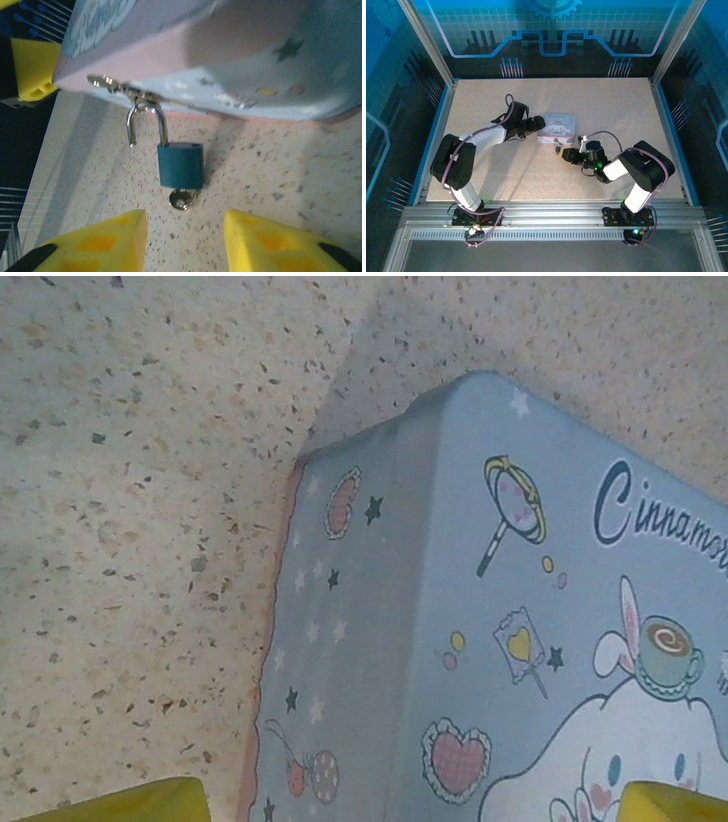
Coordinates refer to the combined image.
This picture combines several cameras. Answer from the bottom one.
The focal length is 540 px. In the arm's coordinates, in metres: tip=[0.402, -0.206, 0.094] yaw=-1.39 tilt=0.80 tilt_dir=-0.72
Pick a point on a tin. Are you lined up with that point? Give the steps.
Tin: at (418, 651)
Spot straight below the gripper: (376, 790)
Gap right in the image ≈ 0.005 m
Gap up in the image ≈ 0.027 m
Image right, in the arm's axes = (cos(yaw), sin(yaw)) = (cos(-1.39), sin(-1.39)) = (0.180, -0.984)
Image up, in the arm's axes = (-sin(yaw), cos(yaw)) = (0.984, 0.180)
Move = gap right · image right + gap up · image up = 0.005 · (0.180, -0.984) + 0.027 · (0.984, 0.180) = (0.027, 0.000) m
Goal = tip + move = (0.402, -0.206) + (0.027, 0.000) = (0.429, -0.206) m
Distance to move = √(0.027² + 0.000²) = 0.027 m
Lined up (within 0.02 m)? 0.027 ≥ 0.02, so no
